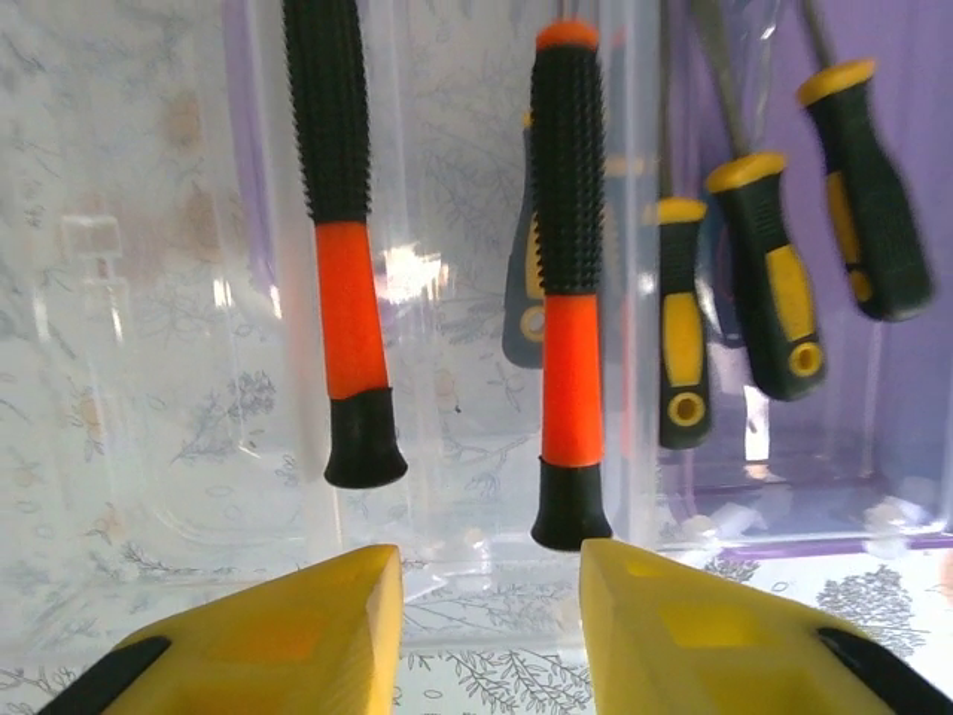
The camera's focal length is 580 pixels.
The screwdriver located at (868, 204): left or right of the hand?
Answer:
right
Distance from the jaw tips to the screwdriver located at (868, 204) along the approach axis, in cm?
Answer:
6.4 centimeters
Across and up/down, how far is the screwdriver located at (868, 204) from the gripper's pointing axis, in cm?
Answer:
right: 8.6 centimeters, up: 4.6 centimeters
